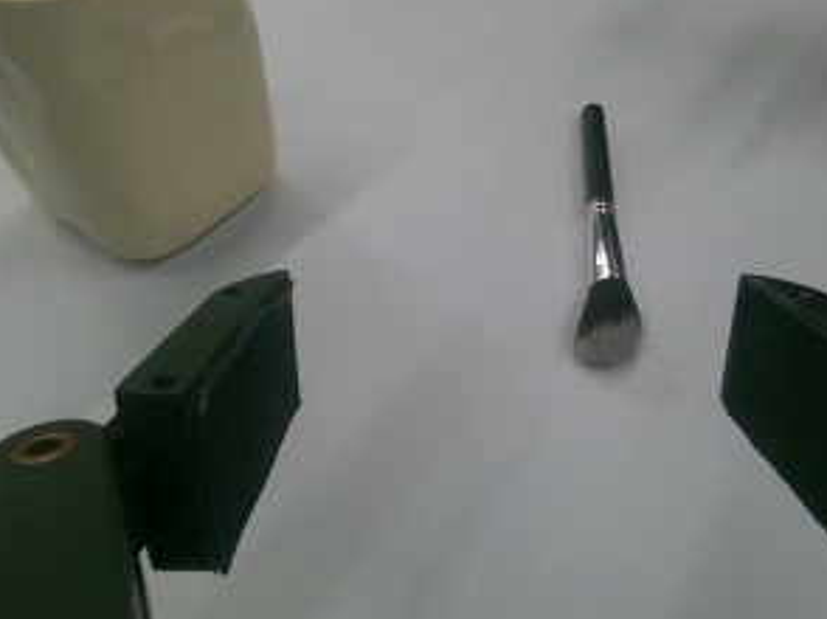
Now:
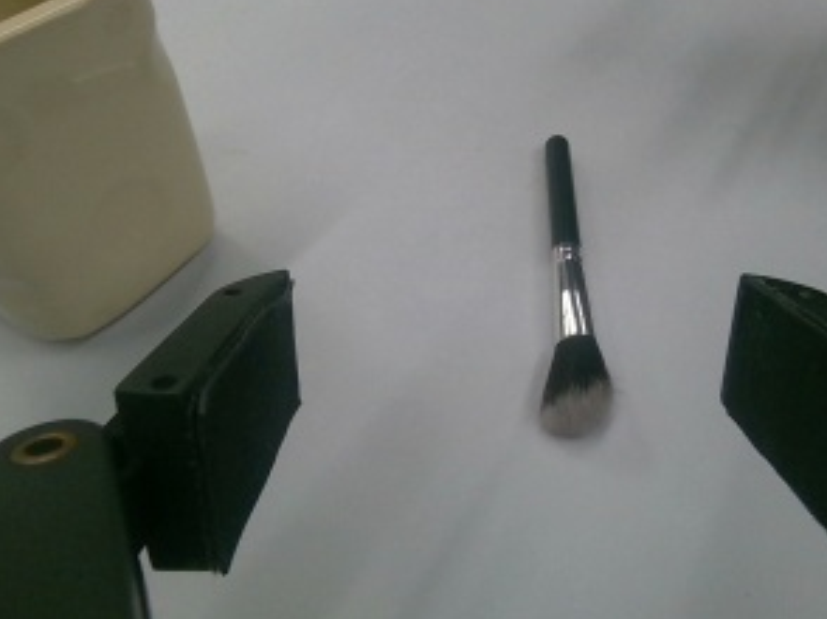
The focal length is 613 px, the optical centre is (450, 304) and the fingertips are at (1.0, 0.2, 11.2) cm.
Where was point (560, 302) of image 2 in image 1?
[595, 250]
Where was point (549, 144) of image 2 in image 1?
[586, 112]
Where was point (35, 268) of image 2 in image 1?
[126, 189]
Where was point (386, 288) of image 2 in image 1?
[433, 232]
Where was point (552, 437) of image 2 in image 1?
[585, 366]
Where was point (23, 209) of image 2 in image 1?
[124, 131]
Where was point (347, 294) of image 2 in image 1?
[396, 235]
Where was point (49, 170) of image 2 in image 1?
[148, 98]
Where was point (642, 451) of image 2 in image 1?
[668, 384]
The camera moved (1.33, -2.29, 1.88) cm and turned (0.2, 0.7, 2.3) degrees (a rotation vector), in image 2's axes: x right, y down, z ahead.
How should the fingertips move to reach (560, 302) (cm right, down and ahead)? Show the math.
In image 1: (595, 250)
Lens distortion: small
Without the rotation = (595, 250) rotated by (-0.2, -0.7, -2.3) degrees = (585, 247)
Shift in y = 247 − 302 = -55 px
Pixels from centre = 247 − 304 = -57 px
Depth = (focal length × move down − pixels from centre × move ahead) / shift = (613 × (-2.29) − (-57) × 1.88) / (-55) = (-1403.77 − (-107.16)) / (-55) = -1296.61 / (-55) = 23.6 cm
Right of the camera = (x − centre x) × depth / focal length = (560 − 450) × 23.6 / 613 = 4.2 cm
Down from the camera = (y − centre y) × depth / focal length = (302 − 304) × 23.6 / 613 = -0.1 cm
From the fingertips = (right, down, depth) − fingertips = (4.2, -0.1, 23.6) − (1.0, 0.2, 11.2) = (3.2, -0.3, 12.4) cm
Would the fingertips close on that exact spot? no
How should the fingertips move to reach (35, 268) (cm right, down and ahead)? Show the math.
In image 1: (126, 189)
Lens distortion: small
Without the rotation = (126, 189) rotated by (-0.2, -0.7, -2.3) degrees = (112, 204)
Shift in x = 112 − 35 = 77 px
Pixels from centre = 112 − 450 = -338 px
Depth = (focal length × move right − pixels from centre × move ahead) / shift = (613 × 1.33 − (-338) × 1.88) / 77 = (815.29 − (-635.44)) / 77 = 1450.73 / 77 = 18.8 cm
Right of the camera ≈ -12.9 cm
Down from the camera ≈ -1.1 cm
From the fingertips = (right, down, depth) − fingertips = (-12.9, -1.1, 18.8) − (1.0, 0.2, 11.2) = (-13.9, -1.3, 7.6) cm
Would the fingertips close on that exact spot? no
